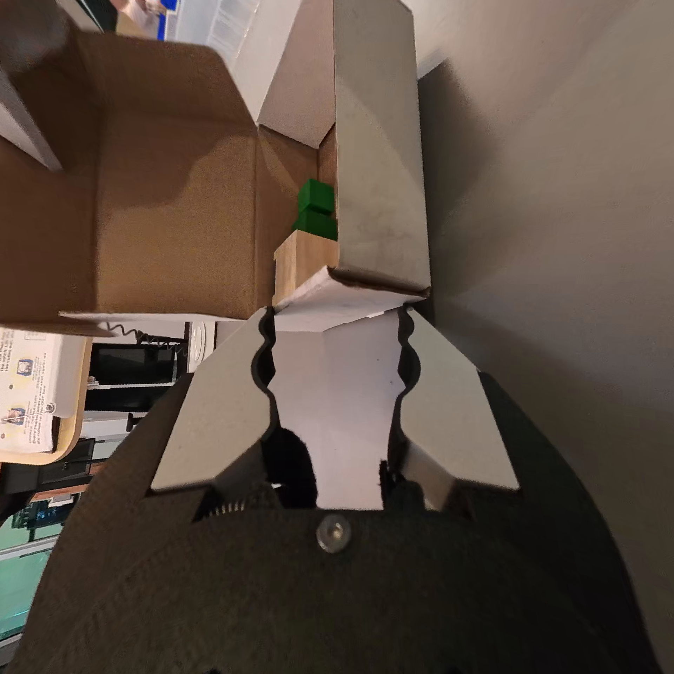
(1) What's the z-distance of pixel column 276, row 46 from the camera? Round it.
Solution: 28 cm
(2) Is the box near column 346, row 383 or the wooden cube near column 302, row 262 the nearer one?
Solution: the wooden cube
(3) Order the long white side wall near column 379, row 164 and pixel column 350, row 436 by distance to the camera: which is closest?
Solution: the long white side wall near column 379, row 164
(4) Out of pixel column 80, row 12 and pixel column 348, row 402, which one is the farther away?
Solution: pixel column 80, row 12
